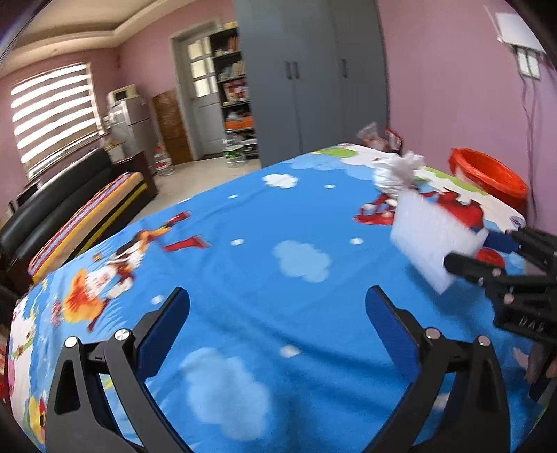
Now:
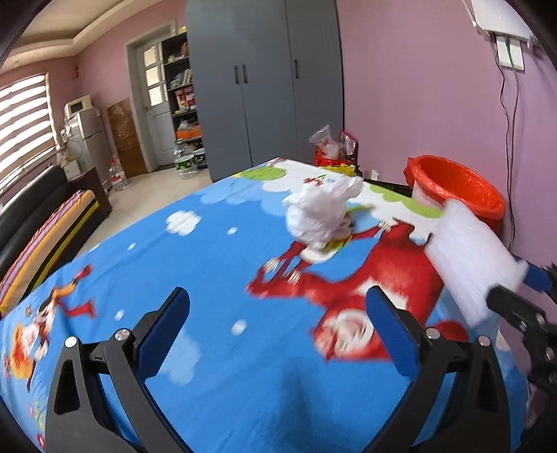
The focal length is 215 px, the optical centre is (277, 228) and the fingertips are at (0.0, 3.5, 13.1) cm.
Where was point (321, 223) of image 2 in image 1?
[402, 180]
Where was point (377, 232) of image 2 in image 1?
[435, 194]
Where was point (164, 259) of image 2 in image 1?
[273, 204]
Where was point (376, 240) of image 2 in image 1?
[435, 199]
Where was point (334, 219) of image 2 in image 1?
[409, 179]
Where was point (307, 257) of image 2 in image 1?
[392, 204]
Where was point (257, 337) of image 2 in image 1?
[371, 247]
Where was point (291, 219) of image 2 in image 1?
[378, 177]
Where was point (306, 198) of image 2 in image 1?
[392, 161]
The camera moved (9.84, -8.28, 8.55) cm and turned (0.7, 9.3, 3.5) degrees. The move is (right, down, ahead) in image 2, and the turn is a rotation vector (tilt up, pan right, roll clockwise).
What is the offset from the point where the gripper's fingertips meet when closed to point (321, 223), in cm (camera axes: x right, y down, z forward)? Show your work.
In image 1: (402, 180)
Lens distortion: too large to triangulate
Depth ≈ 25.8 cm
Right of the camera = (x − centre x) × depth ÷ focal length = (321 − 277) × 25.8 ÷ 215 = 5.3 cm
Down from the camera = (y − centre y) × depth ÷ focal length = (223 − 228) × 25.8 ÷ 215 = -0.6 cm
From the fingertips = (right, down, depth) − fingertips = (5.3, -0.6, 25.8) − (0.0, 3.5, 13.1) = (5.3, -4.1, 12.7) cm
Between the fingers? no
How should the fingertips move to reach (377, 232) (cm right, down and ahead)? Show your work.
In image 1: (435, 194)
Lens distortion: too large to triangulate
Depth ≈ 28.8 cm
Right of the camera ≈ 14.5 cm
Down from the camera ≈ 0.5 cm
From the fingertips = (right, down, depth) − fingertips = (14.5, 0.5, 28.8) − (0.0, 3.5, 13.1) = (14.5, -3.0, 15.7) cm
Between the fingers? no
